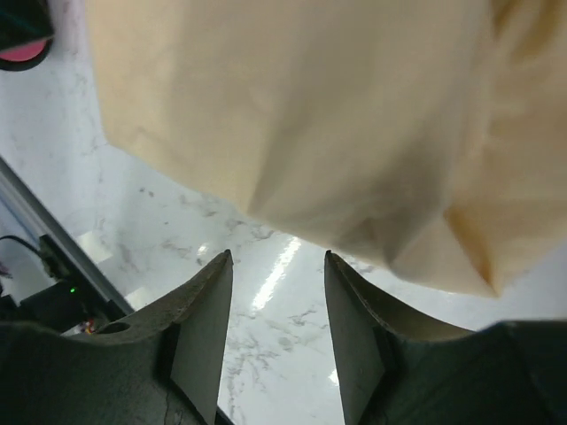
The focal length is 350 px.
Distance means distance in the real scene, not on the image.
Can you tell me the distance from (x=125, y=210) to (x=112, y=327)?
27.7 cm

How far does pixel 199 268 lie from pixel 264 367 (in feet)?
0.322

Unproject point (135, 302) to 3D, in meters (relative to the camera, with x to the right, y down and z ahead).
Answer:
(-0.167, 0.102, 0.394)

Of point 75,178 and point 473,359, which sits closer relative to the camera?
point 473,359

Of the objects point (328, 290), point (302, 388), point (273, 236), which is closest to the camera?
point (328, 290)

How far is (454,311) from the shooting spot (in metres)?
0.170

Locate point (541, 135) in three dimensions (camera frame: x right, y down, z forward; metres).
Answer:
(0.089, -0.027, 0.117)

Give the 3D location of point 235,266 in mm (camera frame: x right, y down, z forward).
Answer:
(-35, 40, 261)

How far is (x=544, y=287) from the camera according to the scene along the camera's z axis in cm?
14.3

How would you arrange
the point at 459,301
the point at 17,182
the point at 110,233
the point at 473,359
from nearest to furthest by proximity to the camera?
the point at 473,359 → the point at 459,301 → the point at 110,233 → the point at 17,182

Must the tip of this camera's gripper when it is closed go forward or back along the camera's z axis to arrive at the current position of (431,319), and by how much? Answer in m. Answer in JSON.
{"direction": "back", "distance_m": 0.068}

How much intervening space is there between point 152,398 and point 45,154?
16.75 inches

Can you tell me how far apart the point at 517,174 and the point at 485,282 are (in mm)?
50

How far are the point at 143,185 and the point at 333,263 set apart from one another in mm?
217

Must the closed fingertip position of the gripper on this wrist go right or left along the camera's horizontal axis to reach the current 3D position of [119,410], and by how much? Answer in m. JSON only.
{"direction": "left", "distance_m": 0.024}

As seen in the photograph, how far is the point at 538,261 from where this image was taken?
14.1cm

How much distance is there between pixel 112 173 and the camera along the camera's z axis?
31.9 cm

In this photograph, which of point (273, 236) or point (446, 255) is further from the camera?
point (273, 236)

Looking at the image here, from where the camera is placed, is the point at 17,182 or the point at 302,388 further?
the point at 17,182

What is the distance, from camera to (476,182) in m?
0.132

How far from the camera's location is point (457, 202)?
0.138 m

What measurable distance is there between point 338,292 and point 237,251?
5.79 inches

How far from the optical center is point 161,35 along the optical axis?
0.167 m

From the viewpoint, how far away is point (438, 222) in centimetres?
13.9

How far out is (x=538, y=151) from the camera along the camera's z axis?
0.119 metres

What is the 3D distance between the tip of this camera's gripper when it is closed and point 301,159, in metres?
0.046

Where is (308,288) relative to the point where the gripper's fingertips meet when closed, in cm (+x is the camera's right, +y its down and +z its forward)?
(1.9, 2.8, 7.5)
